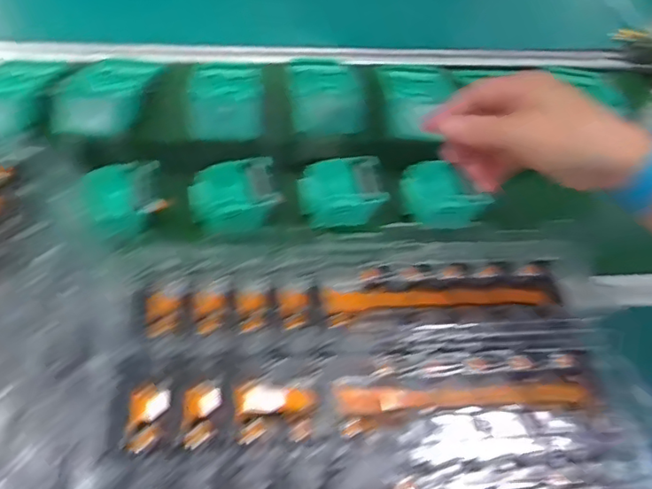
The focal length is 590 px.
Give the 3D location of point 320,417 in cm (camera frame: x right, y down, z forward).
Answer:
(-0.4, 11.5, 38.9)

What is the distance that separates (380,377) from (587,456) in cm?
14.7

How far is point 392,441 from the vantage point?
394mm

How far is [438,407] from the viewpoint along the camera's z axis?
1.330 ft

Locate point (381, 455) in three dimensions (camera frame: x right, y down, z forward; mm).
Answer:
(36, 139, 385)

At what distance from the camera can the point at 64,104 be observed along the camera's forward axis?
708 mm

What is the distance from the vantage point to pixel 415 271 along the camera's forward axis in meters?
0.476

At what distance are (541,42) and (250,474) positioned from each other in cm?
178.9

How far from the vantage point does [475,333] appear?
1.407ft

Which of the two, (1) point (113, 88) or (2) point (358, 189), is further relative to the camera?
(1) point (113, 88)

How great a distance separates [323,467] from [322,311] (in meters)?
0.123

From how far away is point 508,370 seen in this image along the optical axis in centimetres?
42.4

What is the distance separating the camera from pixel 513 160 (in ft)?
1.368

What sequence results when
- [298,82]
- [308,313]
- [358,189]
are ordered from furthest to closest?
[298,82] → [358,189] → [308,313]

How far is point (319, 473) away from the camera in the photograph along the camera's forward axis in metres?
0.363

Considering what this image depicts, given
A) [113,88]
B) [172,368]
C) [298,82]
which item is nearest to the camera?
[172,368]

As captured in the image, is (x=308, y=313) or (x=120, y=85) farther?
(x=120, y=85)

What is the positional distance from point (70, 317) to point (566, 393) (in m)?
0.341

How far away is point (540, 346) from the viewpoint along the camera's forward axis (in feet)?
1.414

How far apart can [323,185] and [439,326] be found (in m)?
0.283

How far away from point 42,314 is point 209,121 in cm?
44.7

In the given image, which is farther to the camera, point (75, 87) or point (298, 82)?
point (298, 82)

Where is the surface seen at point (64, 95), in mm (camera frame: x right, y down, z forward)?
(-327, -186, 722)
